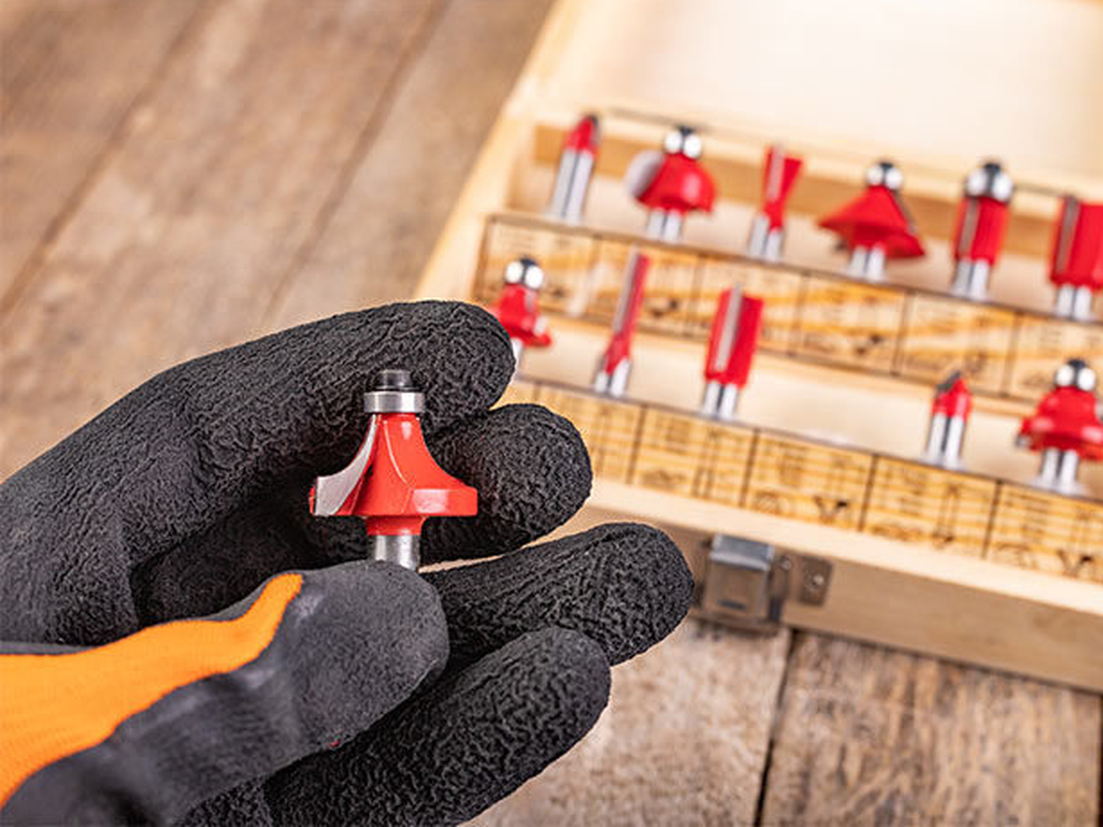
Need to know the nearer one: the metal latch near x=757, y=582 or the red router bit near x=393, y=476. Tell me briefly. Should be the red router bit.
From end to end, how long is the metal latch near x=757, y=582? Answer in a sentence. It comes to about 2.9 centimeters.
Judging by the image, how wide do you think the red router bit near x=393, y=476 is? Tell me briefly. Probably around 2.7 centimeters.
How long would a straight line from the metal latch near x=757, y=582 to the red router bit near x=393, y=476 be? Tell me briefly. About 12.4 centimeters.
